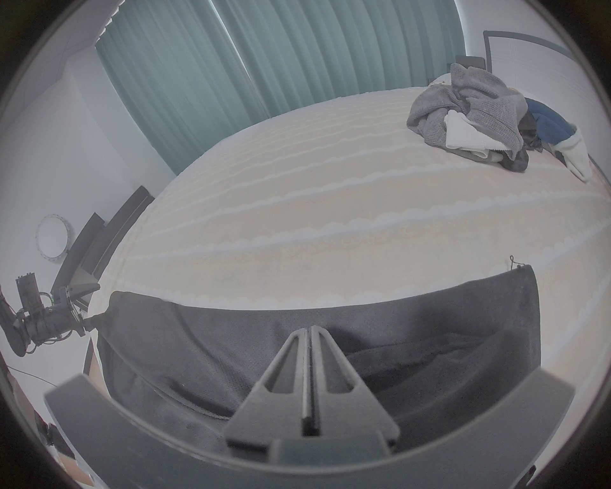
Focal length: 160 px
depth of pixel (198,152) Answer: Close to 63.6 inches.
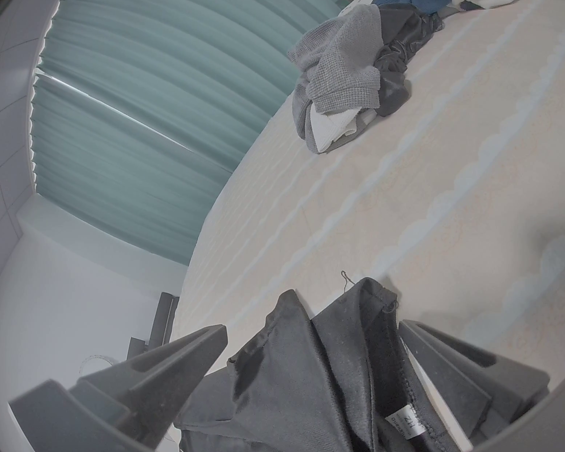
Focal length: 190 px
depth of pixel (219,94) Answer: Close to 47.8 inches.
